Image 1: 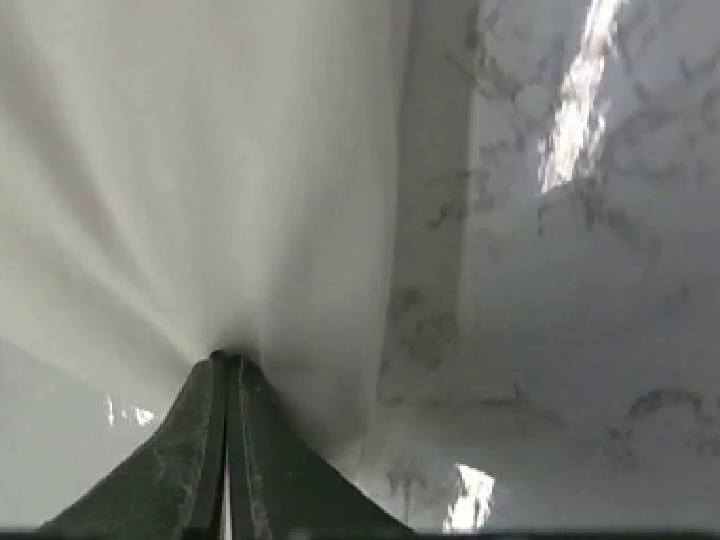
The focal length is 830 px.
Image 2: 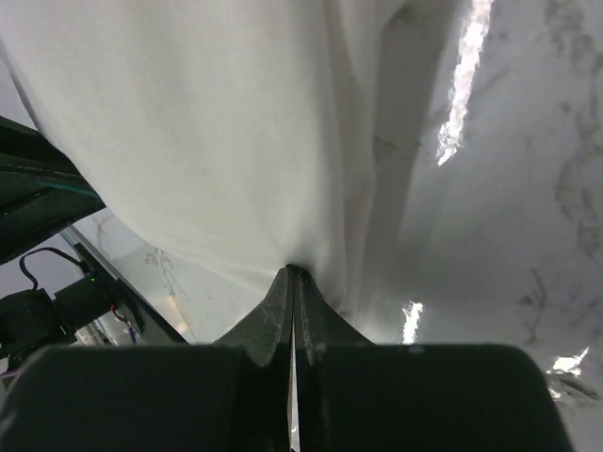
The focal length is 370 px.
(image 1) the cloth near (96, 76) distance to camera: 144 mm
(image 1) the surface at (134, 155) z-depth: 145 mm
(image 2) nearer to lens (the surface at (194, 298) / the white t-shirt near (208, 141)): The white t-shirt near (208, 141)
